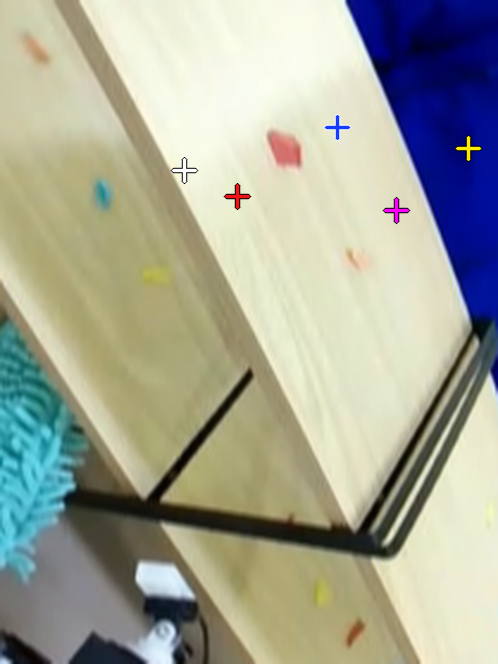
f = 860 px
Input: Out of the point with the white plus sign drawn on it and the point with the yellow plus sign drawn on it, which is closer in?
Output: Between the point with the yellow plus sign drawn on it and the point with the white plus sign drawn on it, the nearer to the camera turns out to be the point with the white plus sign drawn on it.
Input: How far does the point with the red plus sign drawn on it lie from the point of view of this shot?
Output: From where the picture was taken, the point with the red plus sign drawn on it is about 0.416 metres away.
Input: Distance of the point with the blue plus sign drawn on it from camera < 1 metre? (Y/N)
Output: Y
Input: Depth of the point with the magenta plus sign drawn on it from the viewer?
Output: Judging by eye, the point with the magenta plus sign drawn on it is 0.530 metres from the camera.
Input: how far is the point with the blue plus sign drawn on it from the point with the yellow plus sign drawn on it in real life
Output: A string stretched from the point with the yellow plus sign drawn on it to the point with the blue plus sign drawn on it would measure 0.319 metres.
